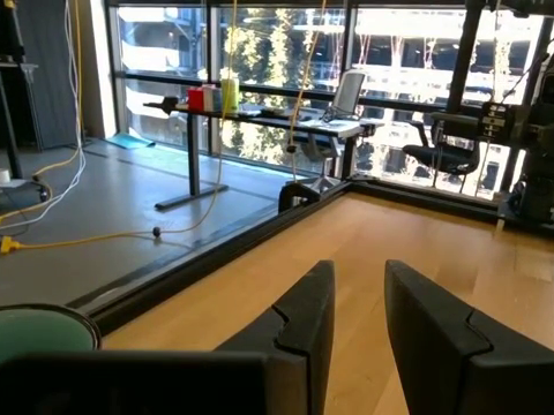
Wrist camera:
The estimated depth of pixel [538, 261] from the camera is 53 cm.
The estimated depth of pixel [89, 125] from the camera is 460 cm.
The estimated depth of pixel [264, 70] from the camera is 364 cm.
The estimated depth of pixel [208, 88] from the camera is 236 cm.
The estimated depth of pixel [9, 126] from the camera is 287 cm.
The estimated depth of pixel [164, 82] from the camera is 436 cm.
